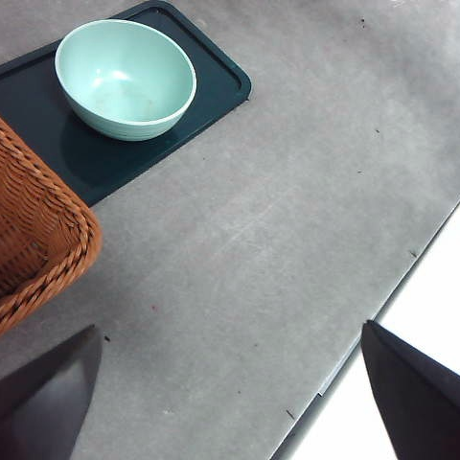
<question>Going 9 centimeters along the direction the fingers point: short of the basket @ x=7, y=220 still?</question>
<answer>Yep</answer>
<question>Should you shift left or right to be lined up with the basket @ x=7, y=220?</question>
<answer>Left</answer>
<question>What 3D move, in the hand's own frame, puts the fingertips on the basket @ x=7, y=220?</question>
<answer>Left 18.2 centimeters, down 4.4 centimeters and forward 22.5 centimeters</answer>
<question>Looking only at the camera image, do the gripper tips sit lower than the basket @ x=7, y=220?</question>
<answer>Yep</answer>
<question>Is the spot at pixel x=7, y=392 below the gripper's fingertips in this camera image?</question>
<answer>Yep</answer>
